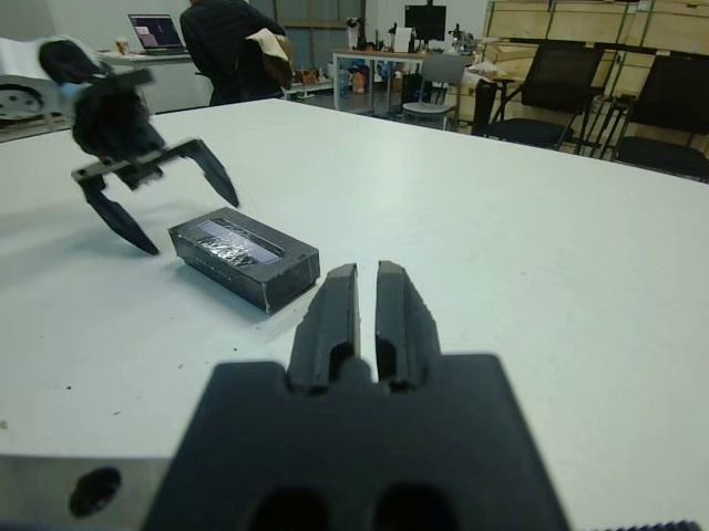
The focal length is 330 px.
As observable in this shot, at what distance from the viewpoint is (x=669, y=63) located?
5.419 feet

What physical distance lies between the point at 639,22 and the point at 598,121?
1.832 ft

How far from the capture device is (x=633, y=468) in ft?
0.49

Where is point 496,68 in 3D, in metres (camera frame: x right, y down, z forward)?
(0.953, -1.576, 2.383)

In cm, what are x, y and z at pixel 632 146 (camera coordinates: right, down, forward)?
(147.5, -76.3, 179.8)

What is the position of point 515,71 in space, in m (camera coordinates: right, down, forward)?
(1.099, -1.564, 2.400)

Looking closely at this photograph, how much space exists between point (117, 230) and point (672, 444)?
1.312 feet

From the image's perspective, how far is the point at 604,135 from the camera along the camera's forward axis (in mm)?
2075

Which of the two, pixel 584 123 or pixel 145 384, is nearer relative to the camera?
pixel 145 384

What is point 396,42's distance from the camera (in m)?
3.15

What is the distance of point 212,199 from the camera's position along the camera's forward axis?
0.38 metres

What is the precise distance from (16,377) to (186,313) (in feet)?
0.31

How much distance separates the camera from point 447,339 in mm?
212

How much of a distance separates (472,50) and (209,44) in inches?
91.16

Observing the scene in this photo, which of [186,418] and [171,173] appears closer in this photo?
[186,418]

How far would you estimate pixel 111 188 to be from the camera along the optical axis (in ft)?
1.29

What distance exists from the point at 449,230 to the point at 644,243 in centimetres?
18.3

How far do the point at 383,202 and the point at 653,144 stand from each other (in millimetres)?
2274

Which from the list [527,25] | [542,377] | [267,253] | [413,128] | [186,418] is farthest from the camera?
[527,25]

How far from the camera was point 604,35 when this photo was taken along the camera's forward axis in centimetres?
199.2

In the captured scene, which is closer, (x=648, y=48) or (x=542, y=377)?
(x=542, y=377)

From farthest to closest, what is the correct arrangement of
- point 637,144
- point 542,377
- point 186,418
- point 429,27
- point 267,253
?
1. point 429,27
2. point 637,144
3. point 267,253
4. point 542,377
5. point 186,418

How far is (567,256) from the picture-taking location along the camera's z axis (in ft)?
0.96
